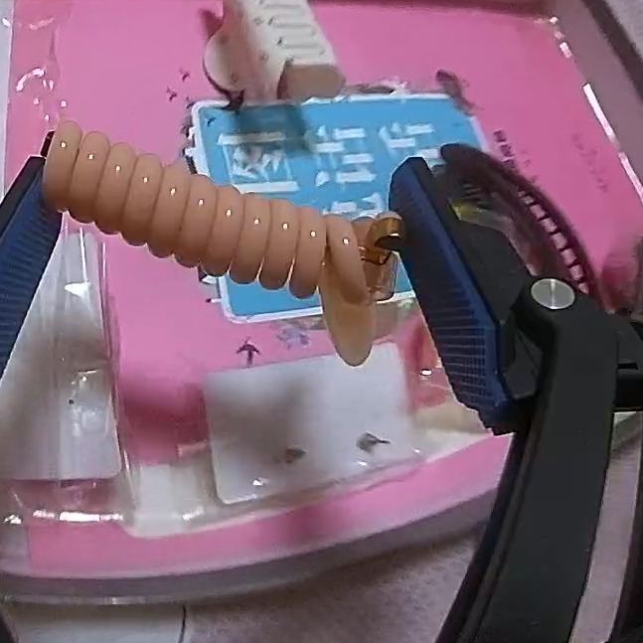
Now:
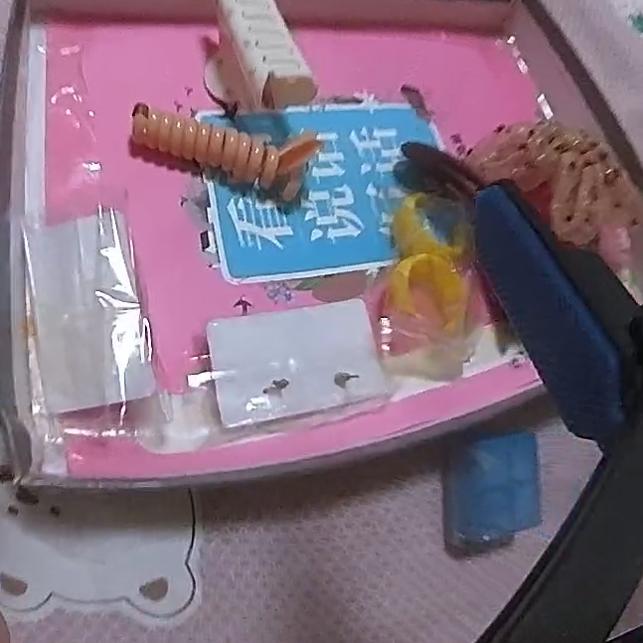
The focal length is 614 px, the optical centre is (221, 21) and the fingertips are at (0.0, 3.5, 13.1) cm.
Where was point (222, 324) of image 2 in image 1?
[221, 376]
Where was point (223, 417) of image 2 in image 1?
[220, 492]
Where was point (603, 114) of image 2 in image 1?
out of view
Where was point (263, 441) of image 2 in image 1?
[268, 520]
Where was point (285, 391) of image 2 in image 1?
[299, 461]
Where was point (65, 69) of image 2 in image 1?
[34, 46]
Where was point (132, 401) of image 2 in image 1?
[100, 478]
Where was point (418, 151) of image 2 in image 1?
[459, 153]
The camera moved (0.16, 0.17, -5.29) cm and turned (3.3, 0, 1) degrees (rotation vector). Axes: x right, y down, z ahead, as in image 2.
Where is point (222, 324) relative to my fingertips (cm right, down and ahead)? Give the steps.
In image 1: (221, 376)
Lens distortion: too large to triangulate
Depth ~ 19.6 cm
Right of the camera ~ 0.0 cm
Down from the camera ~ 10.6 cm
Offset = (right, down, depth) - fingertips = (0.0, 10.6, 19.6) - (0.0, 3.5, 13.1) = (0.0, 7.1, 6.5) cm
Would the fingertips close on that exact spot? no
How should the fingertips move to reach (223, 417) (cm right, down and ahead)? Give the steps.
In image 1: (220, 492)
Lens distortion: too large to triangulate
Depth ~ 17.6 cm
Right of the camera ~ 0.0 cm
Down from the camera ~ 13.4 cm
Offset = (right, down, depth) - fingertips = (0.0, 13.4, 17.6) - (0.0, 3.5, 13.1) = (0.0, 9.9, 4.5) cm
Would the fingertips close on that exact spot? no
